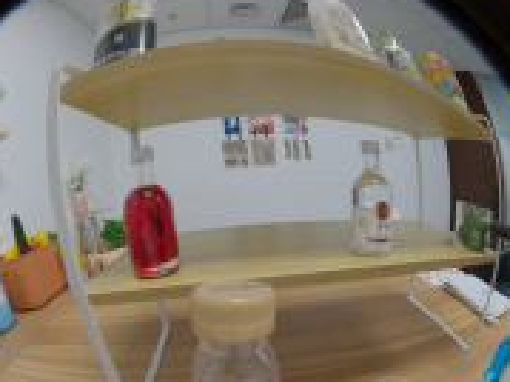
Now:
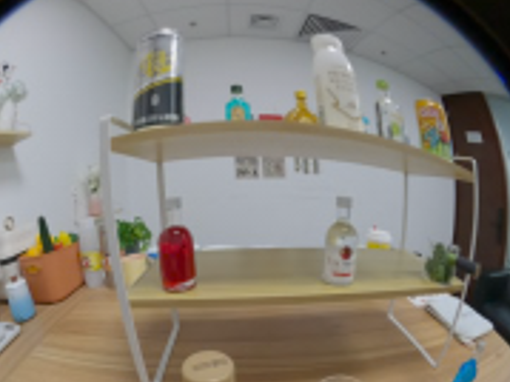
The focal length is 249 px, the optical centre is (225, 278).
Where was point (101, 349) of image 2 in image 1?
[80, 359]
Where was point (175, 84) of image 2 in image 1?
[146, 24]
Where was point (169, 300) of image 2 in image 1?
[144, 290]
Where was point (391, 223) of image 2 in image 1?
hidden
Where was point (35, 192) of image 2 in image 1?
[16, 195]
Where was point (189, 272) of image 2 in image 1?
[169, 250]
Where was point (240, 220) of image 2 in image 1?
[233, 212]
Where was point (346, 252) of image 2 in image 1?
[382, 210]
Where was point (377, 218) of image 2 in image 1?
hidden
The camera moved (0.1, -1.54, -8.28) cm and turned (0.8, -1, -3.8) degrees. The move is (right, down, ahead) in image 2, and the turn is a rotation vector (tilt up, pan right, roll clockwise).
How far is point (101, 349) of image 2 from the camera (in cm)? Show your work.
In image 1: (80, 359)
Lens distortion: too large to triangulate
Estimated depth ≈ 42.1 cm
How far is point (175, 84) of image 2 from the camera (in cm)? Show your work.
In image 1: (146, 24)
Lens distortion: too large to triangulate
Estimated depth ≈ 19.1 cm
